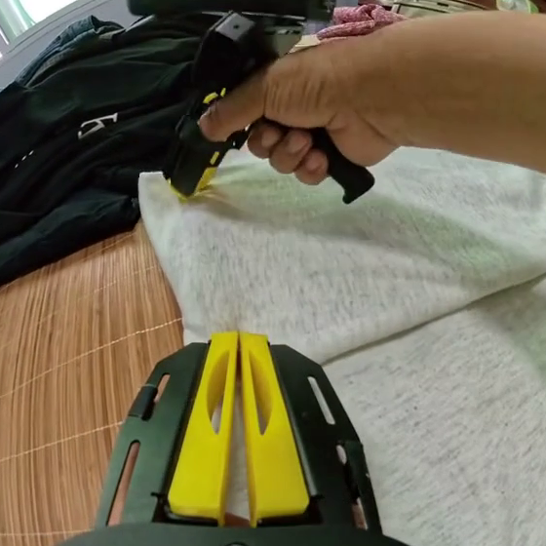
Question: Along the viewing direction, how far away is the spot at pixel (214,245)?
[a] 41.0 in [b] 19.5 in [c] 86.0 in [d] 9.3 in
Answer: d

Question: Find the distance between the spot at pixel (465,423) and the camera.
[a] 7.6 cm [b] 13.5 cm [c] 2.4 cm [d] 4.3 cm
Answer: b

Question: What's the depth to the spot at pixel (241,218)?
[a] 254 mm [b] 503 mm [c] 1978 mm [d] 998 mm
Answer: a

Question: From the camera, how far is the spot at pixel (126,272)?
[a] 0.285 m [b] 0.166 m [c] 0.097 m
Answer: a

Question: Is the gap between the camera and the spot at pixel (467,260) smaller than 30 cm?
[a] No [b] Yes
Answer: b

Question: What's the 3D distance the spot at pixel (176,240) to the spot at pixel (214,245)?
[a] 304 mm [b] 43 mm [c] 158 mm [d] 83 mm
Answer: b

